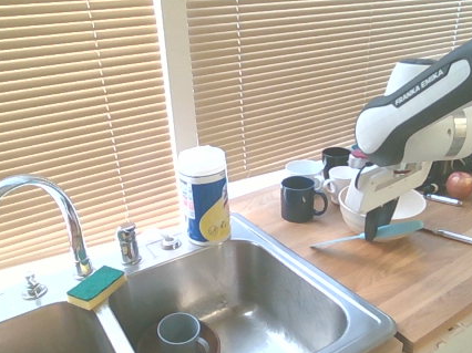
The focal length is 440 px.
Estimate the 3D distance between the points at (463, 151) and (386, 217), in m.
0.244
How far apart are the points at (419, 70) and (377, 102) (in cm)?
11.0
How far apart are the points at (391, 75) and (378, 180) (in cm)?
17.4
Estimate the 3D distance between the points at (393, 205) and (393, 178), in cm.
7.7
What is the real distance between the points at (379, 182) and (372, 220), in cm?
10.8
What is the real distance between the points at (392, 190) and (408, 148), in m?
0.207
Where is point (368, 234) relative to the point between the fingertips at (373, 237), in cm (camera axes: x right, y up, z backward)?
-1.5, 0.8, 1.4
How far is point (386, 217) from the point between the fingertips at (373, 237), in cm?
5.1
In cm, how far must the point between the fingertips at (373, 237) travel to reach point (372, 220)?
5.8
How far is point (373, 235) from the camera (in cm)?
83.9
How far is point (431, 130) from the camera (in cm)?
59.9
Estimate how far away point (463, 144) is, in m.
0.617
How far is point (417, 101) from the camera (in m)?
0.539
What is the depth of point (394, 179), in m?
0.780
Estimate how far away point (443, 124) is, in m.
0.603
